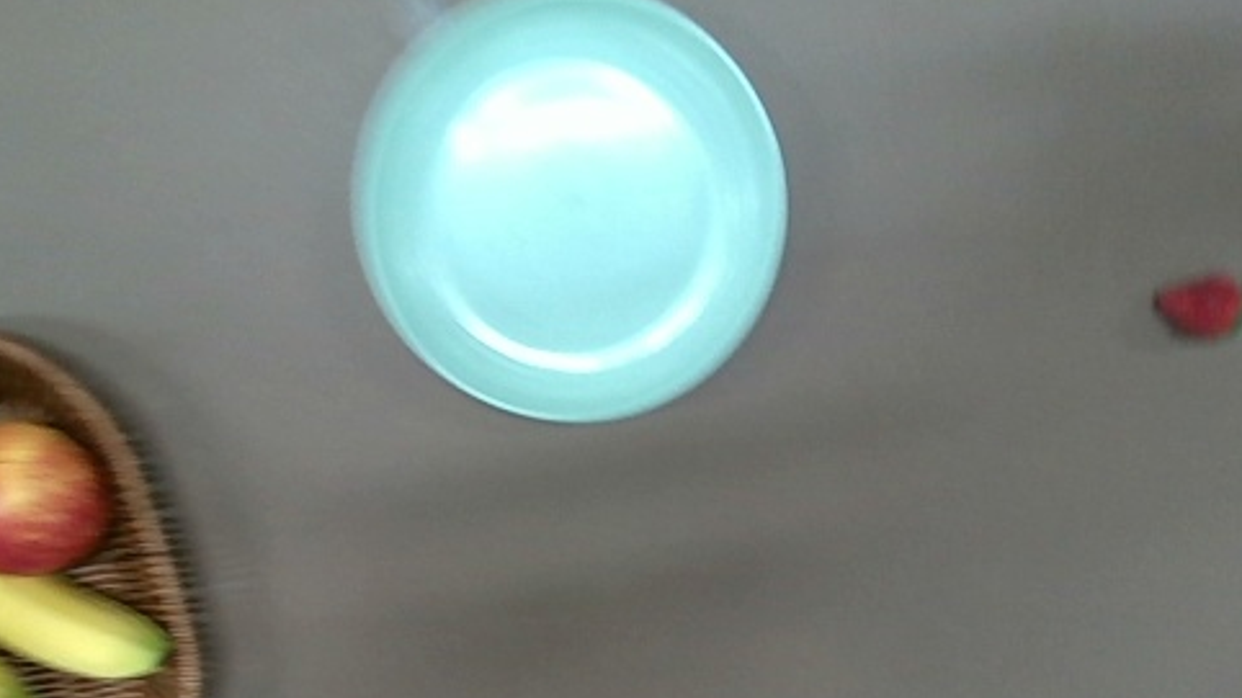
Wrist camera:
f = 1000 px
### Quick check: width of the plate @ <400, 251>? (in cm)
About 20 cm

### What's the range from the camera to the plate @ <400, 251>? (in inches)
About 19 in

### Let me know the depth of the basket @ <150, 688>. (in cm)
About 54 cm

